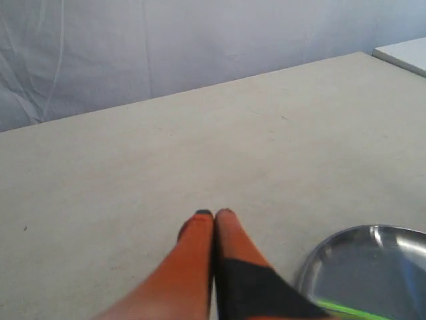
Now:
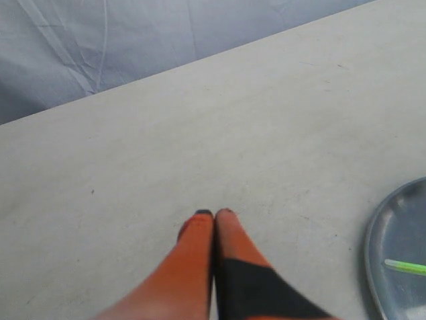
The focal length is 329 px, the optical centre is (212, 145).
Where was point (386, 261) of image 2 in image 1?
hidden
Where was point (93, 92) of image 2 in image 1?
[39, 120]
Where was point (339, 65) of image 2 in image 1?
[282, 117]
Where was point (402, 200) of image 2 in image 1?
[329, 250]
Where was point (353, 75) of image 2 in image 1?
[294, 127]
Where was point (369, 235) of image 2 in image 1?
[301, 283]
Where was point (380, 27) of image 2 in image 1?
[319, 86]
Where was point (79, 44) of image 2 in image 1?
[29, 71]
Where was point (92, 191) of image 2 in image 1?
[26, 229]
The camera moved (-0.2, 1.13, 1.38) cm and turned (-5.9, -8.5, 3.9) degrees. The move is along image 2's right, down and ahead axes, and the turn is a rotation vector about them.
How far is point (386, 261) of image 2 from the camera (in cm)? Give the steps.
Same point in image 1: hidden, so can't triangulate
Depth by eye ≈ 32.3 cm
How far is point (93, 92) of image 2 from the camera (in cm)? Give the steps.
Same point in image 1: (39, 120)
Lens distortion: small
Corrected for the turn = (39, 120) rotated by (5.9, 8.5, -3.9) degrees = (93, 98)
Shift in y = 98 − 92 = 6 px, too small to triangulate
Depth by eye ≈ 77.9 cm
